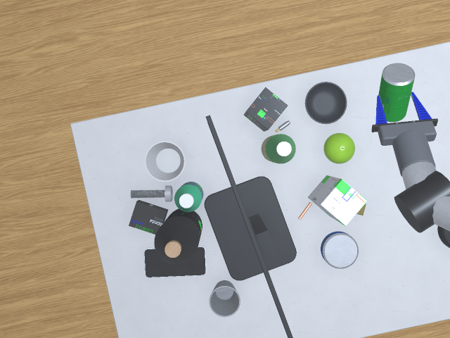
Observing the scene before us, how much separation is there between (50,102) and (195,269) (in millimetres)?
1043

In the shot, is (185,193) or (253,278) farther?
(253,278)

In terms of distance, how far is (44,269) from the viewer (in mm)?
2081

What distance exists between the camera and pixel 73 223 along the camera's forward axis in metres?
2.076

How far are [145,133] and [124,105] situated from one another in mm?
769

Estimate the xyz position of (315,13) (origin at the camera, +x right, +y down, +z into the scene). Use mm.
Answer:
(333, -574, 2051)

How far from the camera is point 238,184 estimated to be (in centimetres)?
132.7

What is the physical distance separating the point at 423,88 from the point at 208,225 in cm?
61.0

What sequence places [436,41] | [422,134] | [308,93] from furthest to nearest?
1. [436,41]
2. [308,93]
3. [422,134]

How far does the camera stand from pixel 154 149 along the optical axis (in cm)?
127.7

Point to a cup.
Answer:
(224, 299)

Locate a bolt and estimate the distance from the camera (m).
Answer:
(154, 193), 1.308 m

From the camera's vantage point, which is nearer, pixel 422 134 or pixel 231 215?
pixel 422 134

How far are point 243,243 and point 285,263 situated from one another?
0.367 feet

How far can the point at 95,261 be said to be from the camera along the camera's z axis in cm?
208.1

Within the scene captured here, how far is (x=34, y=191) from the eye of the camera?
2070 millimetres

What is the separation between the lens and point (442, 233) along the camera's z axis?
131.0 centimetres

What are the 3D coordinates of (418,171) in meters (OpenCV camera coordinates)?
(0.363, 0.005, 1.043)

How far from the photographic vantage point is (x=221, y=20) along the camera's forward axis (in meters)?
2.051
